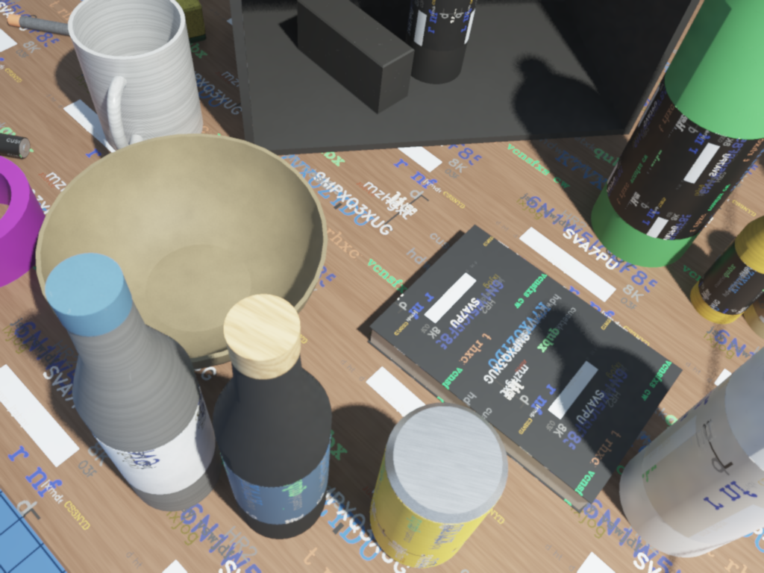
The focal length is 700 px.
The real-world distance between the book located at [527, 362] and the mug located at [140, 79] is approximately 366 mm.
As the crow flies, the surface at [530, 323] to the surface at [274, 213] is 219 mm.
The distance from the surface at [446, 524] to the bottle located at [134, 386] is 168 mm.
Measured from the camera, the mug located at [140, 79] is 543 mm away.
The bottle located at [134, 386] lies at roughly 326 mm from the camera.
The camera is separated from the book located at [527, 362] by 513 mm.
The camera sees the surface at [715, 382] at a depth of 547 mm.
